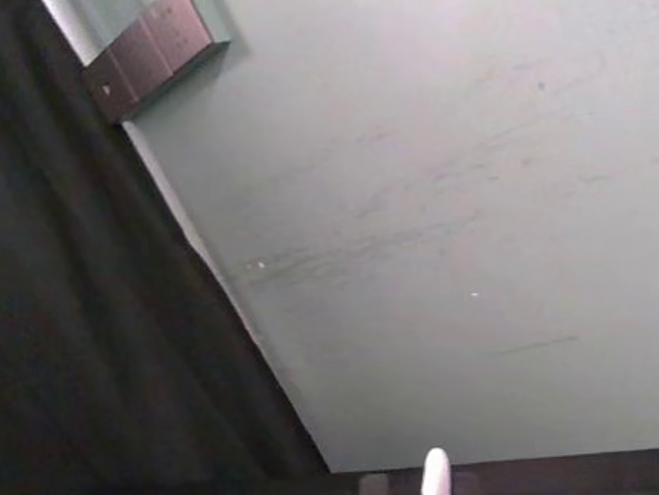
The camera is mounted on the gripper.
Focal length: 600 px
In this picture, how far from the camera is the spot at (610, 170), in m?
I'd estimate 0.631 m.
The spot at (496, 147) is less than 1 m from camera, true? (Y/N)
Y
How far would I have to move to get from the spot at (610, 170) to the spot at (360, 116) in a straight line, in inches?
I get 12.2 in.
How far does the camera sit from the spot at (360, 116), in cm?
Somewhere near 76.8 cm.
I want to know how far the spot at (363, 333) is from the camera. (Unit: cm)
Maybe 90.4 cm.
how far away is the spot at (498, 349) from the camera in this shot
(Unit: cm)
Maybe 78.9 cm.
